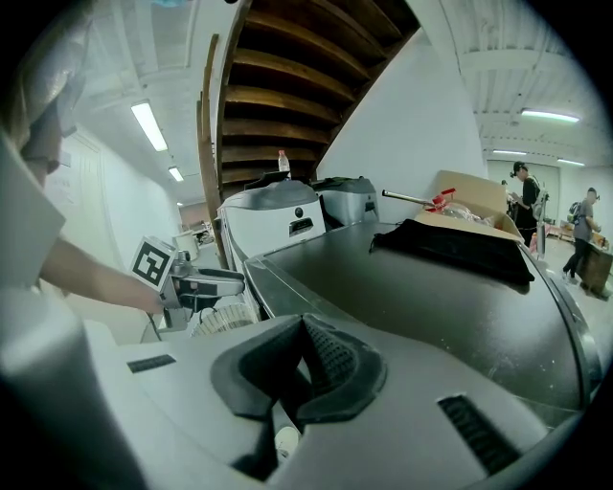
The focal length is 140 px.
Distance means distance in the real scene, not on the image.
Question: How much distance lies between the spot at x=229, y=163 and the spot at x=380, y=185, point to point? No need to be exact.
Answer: 1487 millimeters

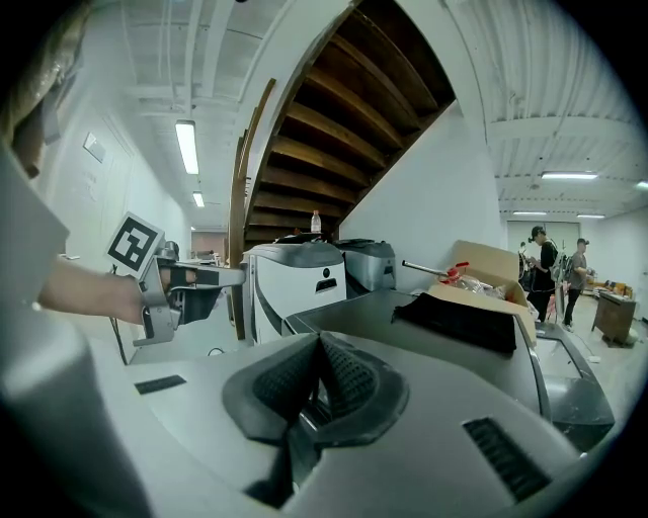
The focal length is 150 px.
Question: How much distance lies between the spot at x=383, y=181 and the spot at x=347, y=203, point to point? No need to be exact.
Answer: 510 millimeters

